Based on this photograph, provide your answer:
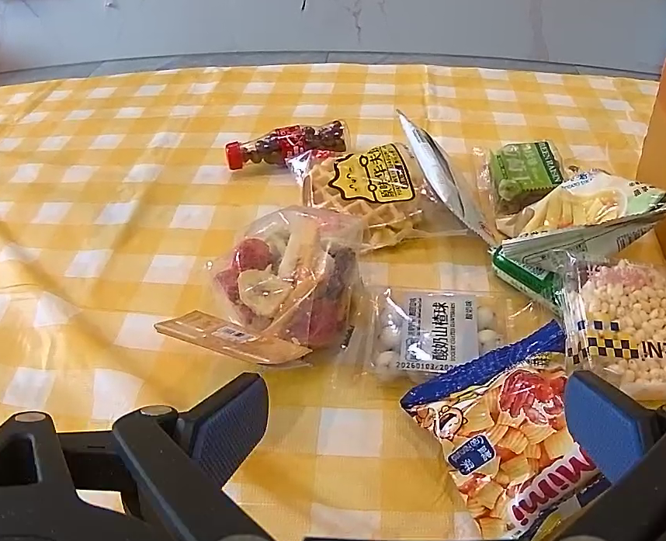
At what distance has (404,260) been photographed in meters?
0.373

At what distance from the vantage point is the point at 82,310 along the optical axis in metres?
0.354

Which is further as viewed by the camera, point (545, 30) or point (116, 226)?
point (545, 30)

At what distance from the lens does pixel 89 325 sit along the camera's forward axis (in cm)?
34.2

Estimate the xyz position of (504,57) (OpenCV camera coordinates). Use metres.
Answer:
(0.521, -0.664, 1.668)

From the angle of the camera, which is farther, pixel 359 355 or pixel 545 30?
pixel 545 30

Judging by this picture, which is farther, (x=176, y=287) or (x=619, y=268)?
(x=176, y=287)

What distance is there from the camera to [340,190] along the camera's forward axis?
39.0 cm

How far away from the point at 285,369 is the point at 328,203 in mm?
122

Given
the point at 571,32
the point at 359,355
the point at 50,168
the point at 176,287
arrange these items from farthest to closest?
the point at 571,32 → the point at 50,168 → the point at 176,287 → the point at 359,355

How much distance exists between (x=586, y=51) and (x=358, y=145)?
58.27 inches

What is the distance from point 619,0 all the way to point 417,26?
25.24 inches

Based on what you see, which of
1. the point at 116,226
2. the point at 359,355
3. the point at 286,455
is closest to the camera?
the point at 286,455

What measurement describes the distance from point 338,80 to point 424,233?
0.280 meters

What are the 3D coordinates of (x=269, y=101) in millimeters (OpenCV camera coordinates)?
(-65, -166, 558)

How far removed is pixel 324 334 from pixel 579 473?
0.142 metres

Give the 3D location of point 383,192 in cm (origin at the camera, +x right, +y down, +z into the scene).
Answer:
(3.3, -5.2, 38.4)

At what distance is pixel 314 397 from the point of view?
0.979ft

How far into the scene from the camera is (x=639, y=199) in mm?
293

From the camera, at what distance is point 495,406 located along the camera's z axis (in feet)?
0.799

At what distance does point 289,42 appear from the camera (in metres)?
1.711

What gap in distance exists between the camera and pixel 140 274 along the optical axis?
0.377 meters

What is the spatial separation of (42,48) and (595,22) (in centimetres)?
187.2
